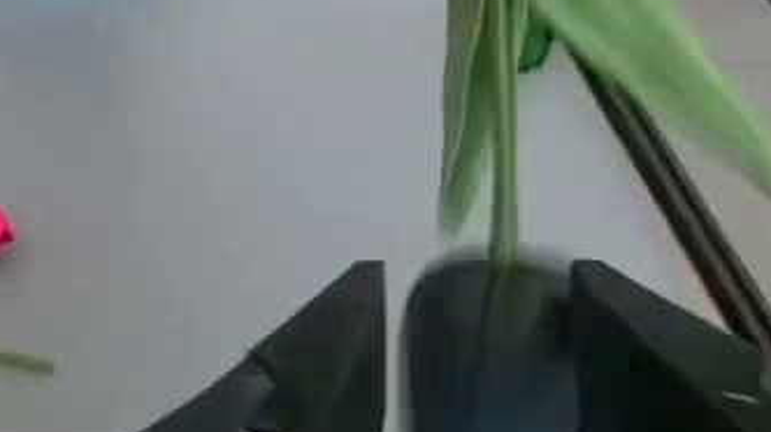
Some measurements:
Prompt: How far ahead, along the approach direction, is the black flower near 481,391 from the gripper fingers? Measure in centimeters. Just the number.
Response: 1.1

